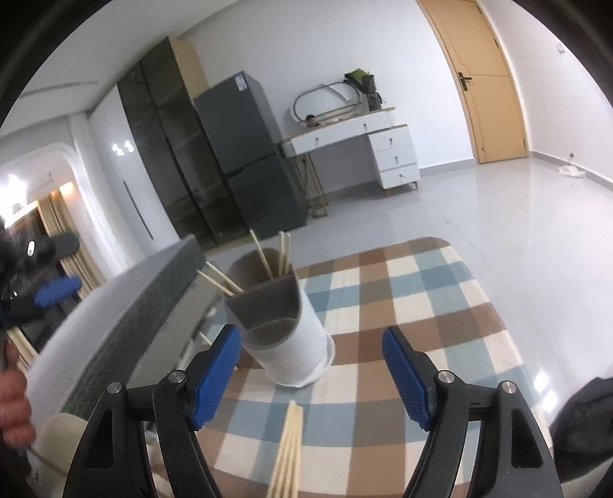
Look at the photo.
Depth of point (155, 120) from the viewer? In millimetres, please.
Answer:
Close to 1524 mm.
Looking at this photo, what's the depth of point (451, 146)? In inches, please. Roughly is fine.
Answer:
75 in from the camera.
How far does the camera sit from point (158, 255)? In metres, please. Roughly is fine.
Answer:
About 1.16 m from the camera.
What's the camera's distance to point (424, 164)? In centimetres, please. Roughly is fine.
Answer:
About 205 cm.
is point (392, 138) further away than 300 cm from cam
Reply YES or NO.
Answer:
NO
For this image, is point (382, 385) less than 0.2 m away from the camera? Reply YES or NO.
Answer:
NO
